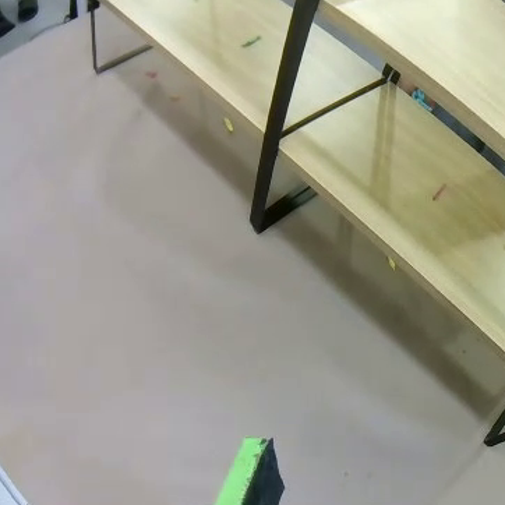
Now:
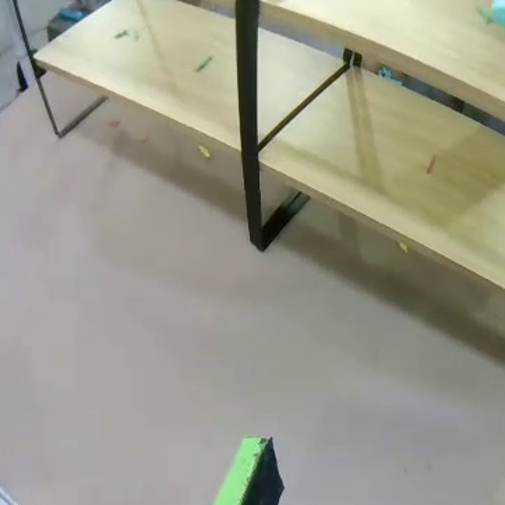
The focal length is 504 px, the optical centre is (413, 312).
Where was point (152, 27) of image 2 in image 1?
out of view
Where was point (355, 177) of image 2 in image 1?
[364, 186]
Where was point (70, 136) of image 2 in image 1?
[107, 74]
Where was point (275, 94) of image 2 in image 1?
[311, 88]
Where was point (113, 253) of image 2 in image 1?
[118, 197]
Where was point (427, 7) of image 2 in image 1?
[473, 46]
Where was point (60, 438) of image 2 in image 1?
[21, 359]
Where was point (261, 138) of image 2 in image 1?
[286, 126]
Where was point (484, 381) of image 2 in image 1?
[437, 411]
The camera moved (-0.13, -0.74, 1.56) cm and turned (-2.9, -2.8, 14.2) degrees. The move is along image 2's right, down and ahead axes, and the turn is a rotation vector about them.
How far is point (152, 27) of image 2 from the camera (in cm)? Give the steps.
In image 1: out of view, so can't triangulate
Estimated depth ≈ 54.1 cm
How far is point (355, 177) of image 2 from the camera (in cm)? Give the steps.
In image 1: (364, 186)
Lens distortion: small
Corrected for the turn = (364, 186) rotated by (2.9, 2.8, -14.2) degrees = (355, 173)
Shift in y = 173 - 177 = -4 px, too small to triangulate
Estimated depth ≈ 47.8 cm
